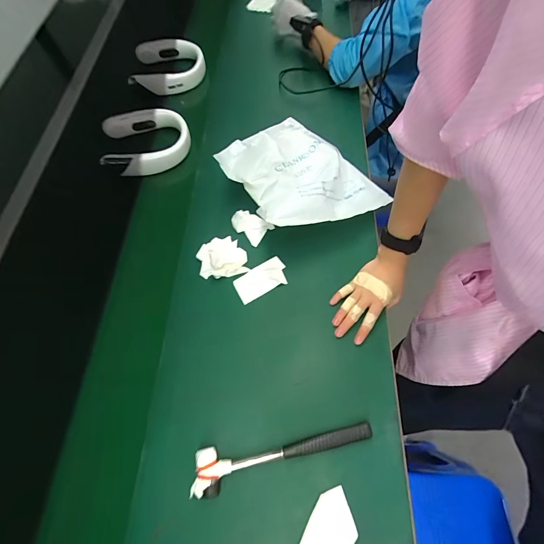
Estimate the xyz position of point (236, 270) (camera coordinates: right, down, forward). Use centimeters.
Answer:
(-6.7, -0.3, 59.9)

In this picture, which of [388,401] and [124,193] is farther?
[124,193]

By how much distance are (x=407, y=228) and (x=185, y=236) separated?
41.6 cm

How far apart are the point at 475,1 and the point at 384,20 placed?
57.1 cm

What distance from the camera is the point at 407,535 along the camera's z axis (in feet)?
1.34

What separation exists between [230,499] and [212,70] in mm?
980

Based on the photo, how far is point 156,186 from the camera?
2.355 ft

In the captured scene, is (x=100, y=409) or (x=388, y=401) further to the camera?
(x=100, y=409)

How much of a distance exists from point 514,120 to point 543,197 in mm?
55

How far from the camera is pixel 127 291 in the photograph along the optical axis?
68.1 cm

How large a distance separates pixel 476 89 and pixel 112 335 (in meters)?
0.73

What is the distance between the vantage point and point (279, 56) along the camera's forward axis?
93.2 cm

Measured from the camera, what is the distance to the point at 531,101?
0.622 feet

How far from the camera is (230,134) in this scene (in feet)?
3.80

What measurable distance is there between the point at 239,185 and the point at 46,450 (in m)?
0.65

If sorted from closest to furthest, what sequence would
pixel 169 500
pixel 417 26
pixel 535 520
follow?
pixel 169 500, pixel 535 520, pixel 417 26

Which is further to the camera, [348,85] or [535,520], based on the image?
[348,85]

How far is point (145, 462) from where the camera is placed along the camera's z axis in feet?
1.45

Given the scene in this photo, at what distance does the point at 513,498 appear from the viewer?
918 millimetres

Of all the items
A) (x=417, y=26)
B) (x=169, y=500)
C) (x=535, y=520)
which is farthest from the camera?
(x=417, y=26)

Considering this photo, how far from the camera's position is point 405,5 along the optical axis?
0.64 m

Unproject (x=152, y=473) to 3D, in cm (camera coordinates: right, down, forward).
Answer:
(-16.6, 28.0, 43.9)

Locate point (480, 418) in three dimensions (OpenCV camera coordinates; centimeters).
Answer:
(36.1, 25.5, 54.8)
